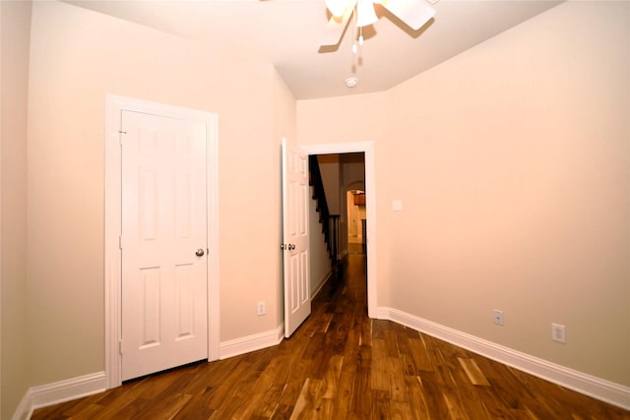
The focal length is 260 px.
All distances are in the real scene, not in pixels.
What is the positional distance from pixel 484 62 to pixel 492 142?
0.72 metres

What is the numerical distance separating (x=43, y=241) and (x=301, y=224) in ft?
7.01

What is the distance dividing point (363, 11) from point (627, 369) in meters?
2.73

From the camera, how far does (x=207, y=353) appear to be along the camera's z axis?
2.26 meters

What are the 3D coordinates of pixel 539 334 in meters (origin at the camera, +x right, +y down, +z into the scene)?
(1.75, 0.97, 2.01)

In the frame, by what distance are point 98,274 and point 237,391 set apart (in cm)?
131

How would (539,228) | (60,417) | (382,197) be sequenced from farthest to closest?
(382,197), (539,228), (60,417)

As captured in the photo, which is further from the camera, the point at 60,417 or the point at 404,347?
the point at 404,347

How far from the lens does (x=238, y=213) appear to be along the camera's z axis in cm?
245

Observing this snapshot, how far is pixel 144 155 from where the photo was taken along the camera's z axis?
2.04 m

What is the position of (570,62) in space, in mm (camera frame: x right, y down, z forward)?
(1828, -1057, 1855)

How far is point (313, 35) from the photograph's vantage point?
86.7 inches

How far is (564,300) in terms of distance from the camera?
1.90m

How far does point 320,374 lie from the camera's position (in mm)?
2025

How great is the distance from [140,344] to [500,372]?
2821mm

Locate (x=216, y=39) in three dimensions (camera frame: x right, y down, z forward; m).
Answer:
(-0.86, -1.48, 2.25)

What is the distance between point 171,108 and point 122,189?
760mm

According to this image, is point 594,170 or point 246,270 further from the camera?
point 246,270

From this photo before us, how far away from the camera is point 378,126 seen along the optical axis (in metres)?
3.22

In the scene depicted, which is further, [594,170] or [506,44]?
[506,44]

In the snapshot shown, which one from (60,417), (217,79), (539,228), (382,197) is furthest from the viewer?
(382,197)

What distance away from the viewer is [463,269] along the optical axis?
2488 mm

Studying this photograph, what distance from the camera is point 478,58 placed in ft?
7.72
